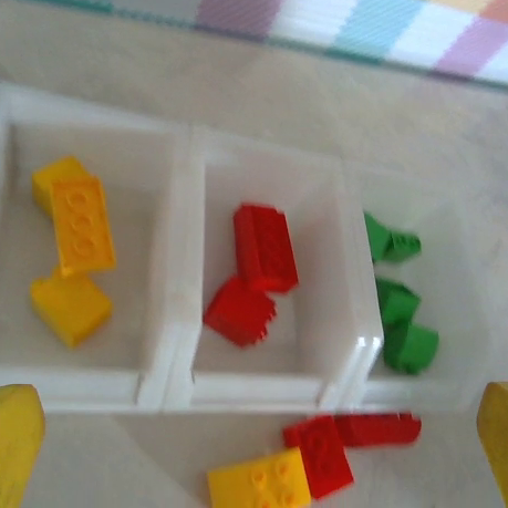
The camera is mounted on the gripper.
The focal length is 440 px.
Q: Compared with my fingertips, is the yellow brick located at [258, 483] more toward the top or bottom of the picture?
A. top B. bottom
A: B
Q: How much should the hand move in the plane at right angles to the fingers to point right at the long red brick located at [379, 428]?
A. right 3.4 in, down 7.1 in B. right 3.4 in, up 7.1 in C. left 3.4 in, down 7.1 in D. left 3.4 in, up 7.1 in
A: A
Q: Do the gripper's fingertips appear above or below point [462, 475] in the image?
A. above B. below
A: A
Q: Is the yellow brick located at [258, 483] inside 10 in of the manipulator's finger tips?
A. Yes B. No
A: A
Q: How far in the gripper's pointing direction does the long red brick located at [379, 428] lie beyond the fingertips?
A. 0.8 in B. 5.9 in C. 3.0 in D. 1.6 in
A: B
